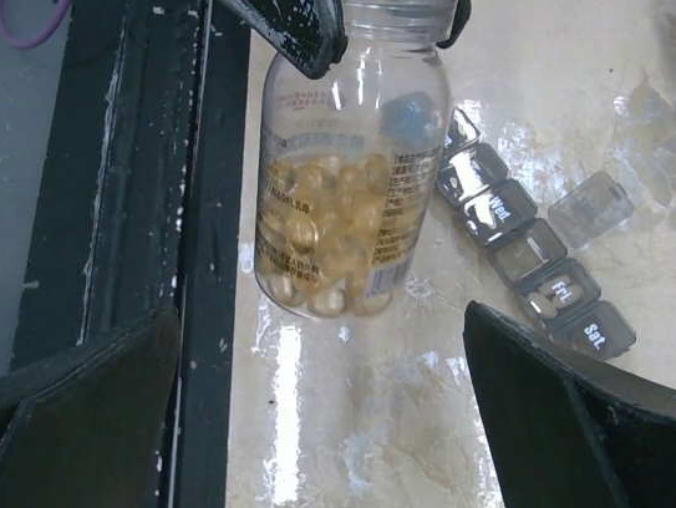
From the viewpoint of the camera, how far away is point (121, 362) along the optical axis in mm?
108

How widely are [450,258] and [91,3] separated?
34.8 cm

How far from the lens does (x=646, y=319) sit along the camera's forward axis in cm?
28.4

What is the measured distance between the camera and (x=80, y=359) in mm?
99

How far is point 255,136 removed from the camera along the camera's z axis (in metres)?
0.347

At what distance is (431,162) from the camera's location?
125 millimetres

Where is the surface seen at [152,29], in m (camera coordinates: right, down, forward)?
(-0.145, -0.176, 0.377)

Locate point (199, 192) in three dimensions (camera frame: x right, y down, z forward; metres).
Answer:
(-0.097, -0.043, 0.343)

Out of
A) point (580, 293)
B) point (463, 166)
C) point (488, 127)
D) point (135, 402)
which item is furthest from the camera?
point (488, 127)

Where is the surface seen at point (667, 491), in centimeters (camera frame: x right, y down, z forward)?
(4.1, 2.9, 6.1)

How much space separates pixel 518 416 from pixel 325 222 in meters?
0.064

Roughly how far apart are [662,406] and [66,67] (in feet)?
1.414

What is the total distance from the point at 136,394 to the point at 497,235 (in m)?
0.223

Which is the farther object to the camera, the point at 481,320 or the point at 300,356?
the point at 300,356

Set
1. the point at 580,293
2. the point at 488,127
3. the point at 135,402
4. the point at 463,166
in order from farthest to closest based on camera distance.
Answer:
the point at 488,127, the point at 463,166, the point at 580,293, the point at 135,402

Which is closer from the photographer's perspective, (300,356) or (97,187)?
(300,356)

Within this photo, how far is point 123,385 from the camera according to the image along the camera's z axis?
11.0 cm

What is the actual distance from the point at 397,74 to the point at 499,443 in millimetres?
91

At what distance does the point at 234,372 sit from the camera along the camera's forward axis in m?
0.306

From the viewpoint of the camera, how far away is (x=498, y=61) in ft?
1.105

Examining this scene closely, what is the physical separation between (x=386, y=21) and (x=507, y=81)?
0.259 m

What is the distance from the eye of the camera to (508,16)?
34.5 cm

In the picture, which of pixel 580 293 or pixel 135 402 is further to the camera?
pixel 580 293
